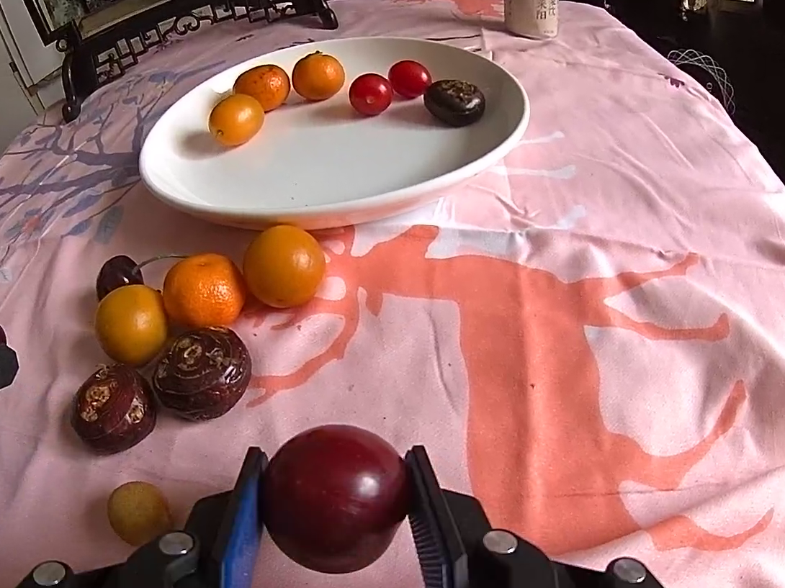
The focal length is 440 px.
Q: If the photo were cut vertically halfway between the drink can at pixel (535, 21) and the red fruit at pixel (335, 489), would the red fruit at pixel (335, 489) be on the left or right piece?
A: Left.
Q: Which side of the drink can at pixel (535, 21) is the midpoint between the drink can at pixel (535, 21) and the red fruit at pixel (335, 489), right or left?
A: Left.
